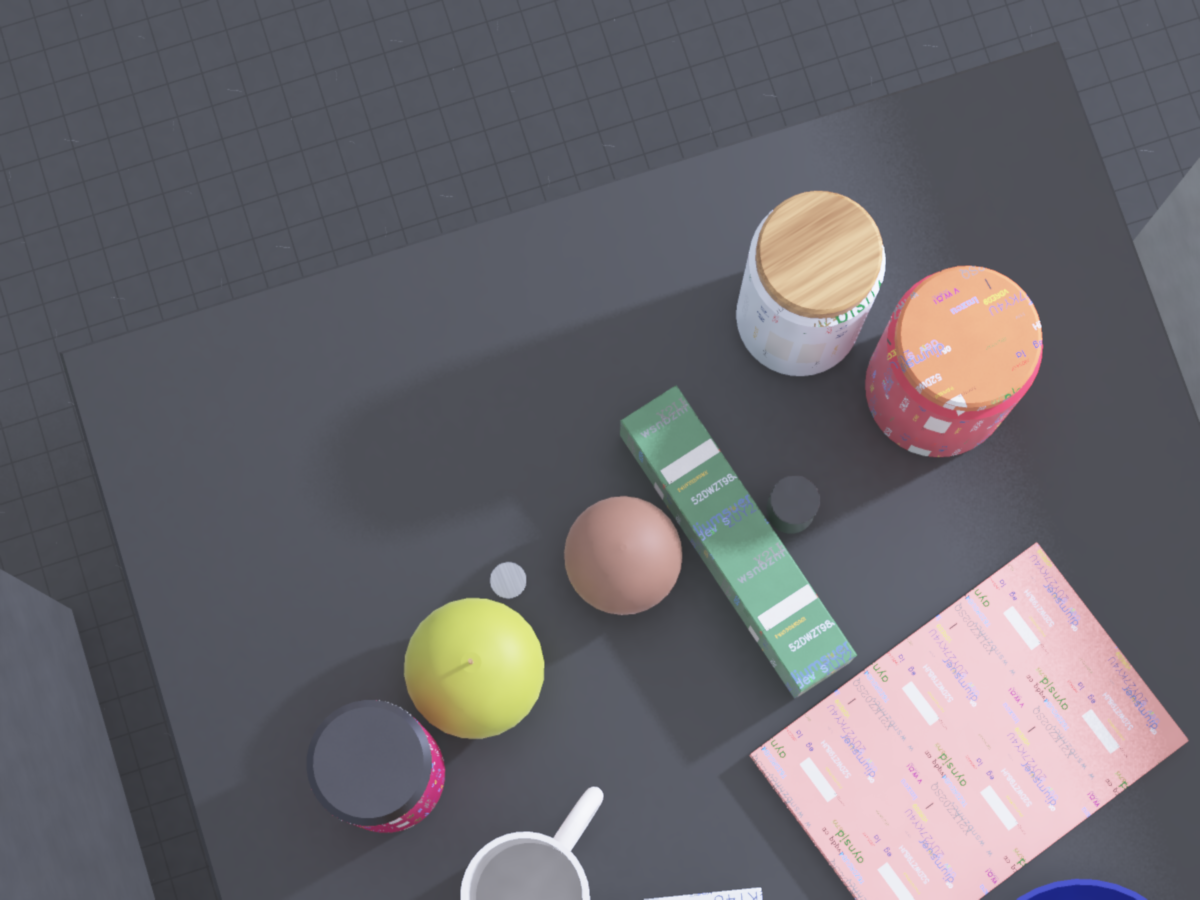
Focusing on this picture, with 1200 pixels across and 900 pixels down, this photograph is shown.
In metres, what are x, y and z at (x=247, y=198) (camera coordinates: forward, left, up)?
(2.478, 0.339, 0.242)

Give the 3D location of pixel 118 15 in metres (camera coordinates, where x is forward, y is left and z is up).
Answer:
(2.510, 0.469, 0.423)

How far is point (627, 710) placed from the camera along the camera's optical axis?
1475 millimetres

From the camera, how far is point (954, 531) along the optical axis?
4.900ft

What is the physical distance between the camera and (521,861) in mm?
1456

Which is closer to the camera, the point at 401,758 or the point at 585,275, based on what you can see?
the point at 401,758

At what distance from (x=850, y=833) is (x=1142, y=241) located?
980 mm

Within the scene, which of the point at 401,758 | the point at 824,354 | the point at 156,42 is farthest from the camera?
the point at 156,42

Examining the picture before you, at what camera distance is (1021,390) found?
1.382m

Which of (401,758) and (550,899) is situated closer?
(401,758)

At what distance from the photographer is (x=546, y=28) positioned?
98.74 inches

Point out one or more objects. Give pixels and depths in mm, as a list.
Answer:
- can (375, 767): 1348 mm
- box (736, 542): 1444 mm

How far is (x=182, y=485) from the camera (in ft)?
4.916

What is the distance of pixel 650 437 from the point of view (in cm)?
145.5

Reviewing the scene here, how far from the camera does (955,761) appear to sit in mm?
1456

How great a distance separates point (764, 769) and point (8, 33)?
4.518 ft

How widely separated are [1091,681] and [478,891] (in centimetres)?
36.7

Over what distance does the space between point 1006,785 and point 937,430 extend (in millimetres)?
207
